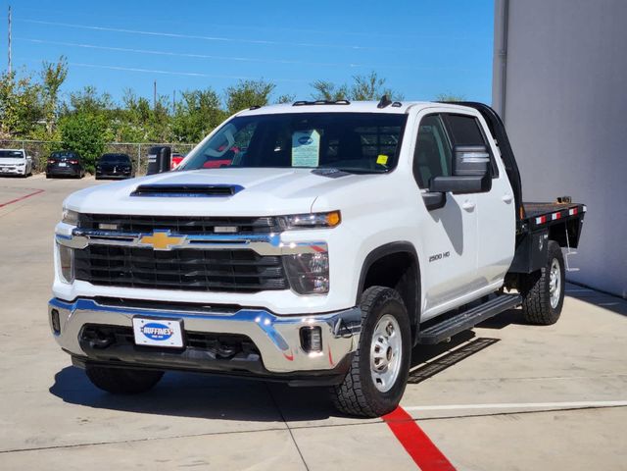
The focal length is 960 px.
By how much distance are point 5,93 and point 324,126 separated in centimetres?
5620

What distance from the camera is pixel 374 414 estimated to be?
6.03 metres

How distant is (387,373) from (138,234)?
182cm

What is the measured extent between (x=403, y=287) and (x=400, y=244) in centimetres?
43

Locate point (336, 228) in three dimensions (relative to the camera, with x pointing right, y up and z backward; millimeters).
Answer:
(133, 42, -5516)

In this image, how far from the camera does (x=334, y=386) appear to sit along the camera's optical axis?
5879 mm

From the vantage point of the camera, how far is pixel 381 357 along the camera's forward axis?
6062 millimetres

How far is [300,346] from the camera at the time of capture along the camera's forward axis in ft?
17.8

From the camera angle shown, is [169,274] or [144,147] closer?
[169,274]

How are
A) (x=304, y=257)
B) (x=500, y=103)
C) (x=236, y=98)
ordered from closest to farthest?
(x=304, y=257), (x=500, y=103), (x=236, y=98)

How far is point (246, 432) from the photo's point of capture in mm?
5871

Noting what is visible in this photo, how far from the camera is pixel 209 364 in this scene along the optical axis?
5.61 metres

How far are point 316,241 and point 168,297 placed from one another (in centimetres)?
97

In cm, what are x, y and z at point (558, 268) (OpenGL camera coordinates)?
(251, -34, -977)

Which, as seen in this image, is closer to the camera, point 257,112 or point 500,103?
point 257,112

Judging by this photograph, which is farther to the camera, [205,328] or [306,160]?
[306,160]

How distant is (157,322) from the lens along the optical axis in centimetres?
566

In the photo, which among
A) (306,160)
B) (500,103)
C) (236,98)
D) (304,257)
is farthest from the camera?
(236,98)

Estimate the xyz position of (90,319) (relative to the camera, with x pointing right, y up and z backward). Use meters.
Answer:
(-1.37, -0.51, -5.87)

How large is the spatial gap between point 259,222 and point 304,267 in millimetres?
364

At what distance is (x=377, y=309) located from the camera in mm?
5859

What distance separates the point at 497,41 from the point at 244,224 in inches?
423

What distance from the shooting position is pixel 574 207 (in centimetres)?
1009
